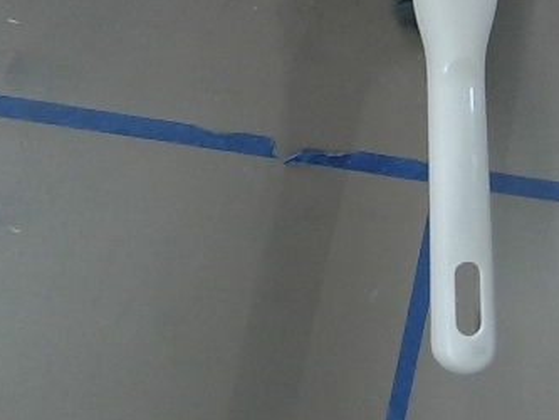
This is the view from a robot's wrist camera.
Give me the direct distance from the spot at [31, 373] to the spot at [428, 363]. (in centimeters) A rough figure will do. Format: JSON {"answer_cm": 19}
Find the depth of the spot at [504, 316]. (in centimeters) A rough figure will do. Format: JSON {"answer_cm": 39}
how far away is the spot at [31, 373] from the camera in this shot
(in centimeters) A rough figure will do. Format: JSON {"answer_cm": 38}
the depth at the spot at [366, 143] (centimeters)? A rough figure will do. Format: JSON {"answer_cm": 37}
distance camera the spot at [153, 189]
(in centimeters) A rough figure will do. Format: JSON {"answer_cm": 37}
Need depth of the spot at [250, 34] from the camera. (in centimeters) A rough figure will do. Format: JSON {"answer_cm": 35}
